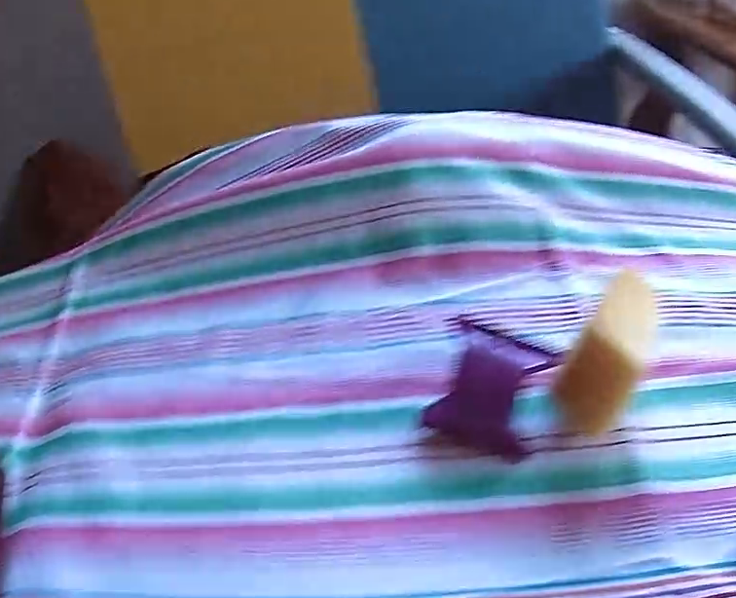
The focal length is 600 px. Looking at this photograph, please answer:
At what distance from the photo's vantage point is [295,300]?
0.385 metres

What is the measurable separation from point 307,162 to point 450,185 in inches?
4.51

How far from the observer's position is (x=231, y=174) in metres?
0.475

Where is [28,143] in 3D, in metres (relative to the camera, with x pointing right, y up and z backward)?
(-0.548, 0.301, -0.884)

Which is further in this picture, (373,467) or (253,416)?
(253,416)

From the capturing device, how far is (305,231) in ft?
1.365

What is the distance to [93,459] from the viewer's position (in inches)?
11.95

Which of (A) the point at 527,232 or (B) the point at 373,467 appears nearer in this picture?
(B) the point at 373,467

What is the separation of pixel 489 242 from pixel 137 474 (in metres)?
0.259

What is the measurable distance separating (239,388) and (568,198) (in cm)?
26.1

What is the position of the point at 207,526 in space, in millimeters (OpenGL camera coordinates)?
(-76, -107, -263)

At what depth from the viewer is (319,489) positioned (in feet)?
0.898

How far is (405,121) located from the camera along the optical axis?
442 millimetres

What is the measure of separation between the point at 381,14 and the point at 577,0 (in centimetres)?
29.6

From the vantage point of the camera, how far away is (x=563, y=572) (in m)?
0.227

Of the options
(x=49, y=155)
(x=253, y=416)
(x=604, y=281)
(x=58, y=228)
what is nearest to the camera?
(x=253, y=416)

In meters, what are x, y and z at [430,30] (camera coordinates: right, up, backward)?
(0.100, 0.406, -0.829)

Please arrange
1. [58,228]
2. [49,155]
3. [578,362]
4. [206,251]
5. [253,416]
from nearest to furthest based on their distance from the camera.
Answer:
1. [578,362]
2. [253,416]
3. [206,251]
4. [58,228]
5. [49,155]

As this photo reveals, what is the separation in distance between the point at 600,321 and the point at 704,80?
3.780ft

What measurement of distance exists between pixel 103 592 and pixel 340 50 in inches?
31.35

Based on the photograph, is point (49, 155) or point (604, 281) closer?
point (604, 281)

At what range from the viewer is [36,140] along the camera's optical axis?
882 mm

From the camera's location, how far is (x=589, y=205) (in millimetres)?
411
